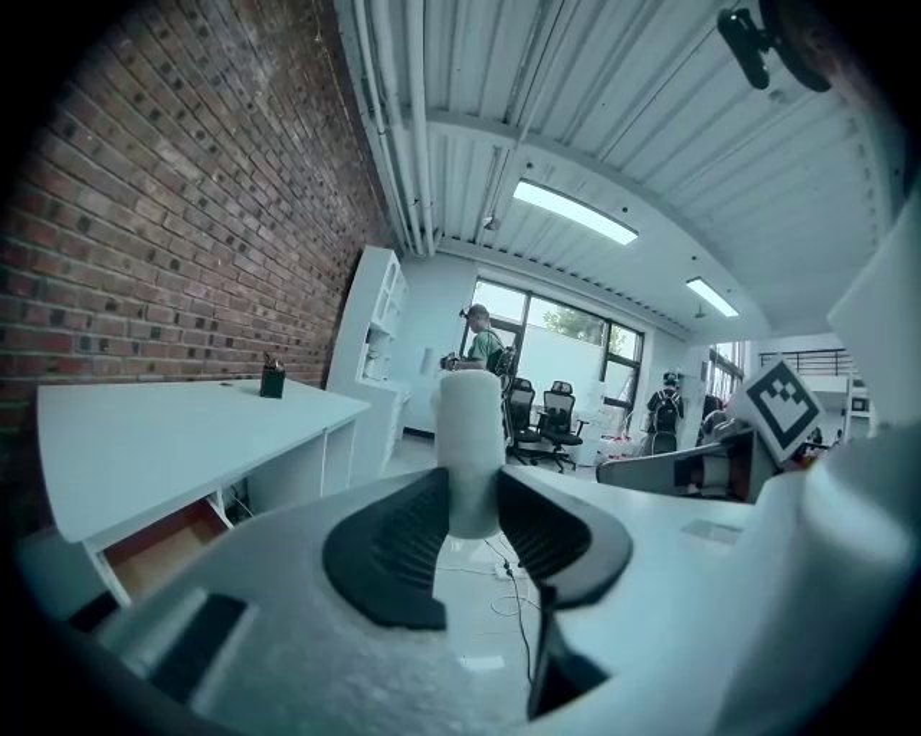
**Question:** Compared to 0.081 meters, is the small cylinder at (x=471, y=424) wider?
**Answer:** no

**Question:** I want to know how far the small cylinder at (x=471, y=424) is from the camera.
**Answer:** 102 millimeters

